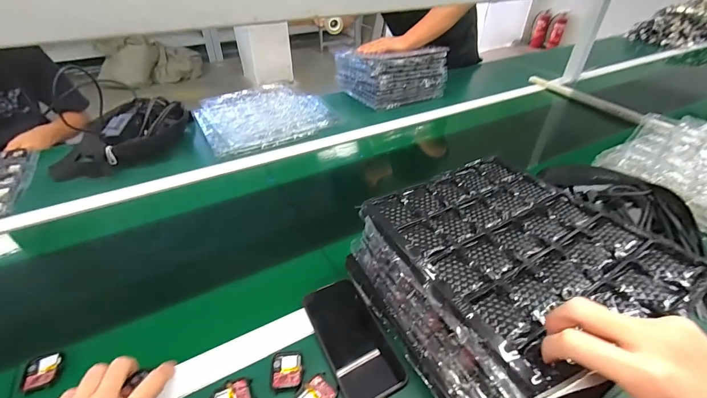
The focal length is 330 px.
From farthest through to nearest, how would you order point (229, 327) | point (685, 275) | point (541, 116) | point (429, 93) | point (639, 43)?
point (639, 43), point (541, 116), point (429, 93), point (229, 327), point (685, 275)

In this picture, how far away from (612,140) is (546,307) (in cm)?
82.9

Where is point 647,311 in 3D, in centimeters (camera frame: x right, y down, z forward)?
(27.7, 10.6, 31.4)

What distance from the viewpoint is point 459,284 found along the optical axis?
33.8 cm

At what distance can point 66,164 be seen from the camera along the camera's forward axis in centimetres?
76.0

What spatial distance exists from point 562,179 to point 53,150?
1185 mm

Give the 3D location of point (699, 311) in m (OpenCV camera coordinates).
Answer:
(0.481, 0.157, 0.462)

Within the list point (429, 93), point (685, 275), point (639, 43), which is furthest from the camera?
point (639, 43)

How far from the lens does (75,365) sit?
414 mm

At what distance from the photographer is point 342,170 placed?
57.71 inches

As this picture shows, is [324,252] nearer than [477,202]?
No

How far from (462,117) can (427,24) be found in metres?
0.46

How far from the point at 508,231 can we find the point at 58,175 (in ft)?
2.99

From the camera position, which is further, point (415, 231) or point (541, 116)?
point (541, 116)

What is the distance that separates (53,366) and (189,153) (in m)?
0.59

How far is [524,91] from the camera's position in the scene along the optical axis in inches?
48.24

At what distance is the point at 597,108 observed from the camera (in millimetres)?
1049

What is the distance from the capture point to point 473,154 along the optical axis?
4.741ft

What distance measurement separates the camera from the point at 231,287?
56.9 cm

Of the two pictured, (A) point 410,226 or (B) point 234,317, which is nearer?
(A) point 410,226

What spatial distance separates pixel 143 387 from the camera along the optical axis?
0.33 m

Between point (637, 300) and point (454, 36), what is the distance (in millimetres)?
1325

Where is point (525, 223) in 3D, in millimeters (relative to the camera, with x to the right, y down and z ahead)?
(215, 30, 415)
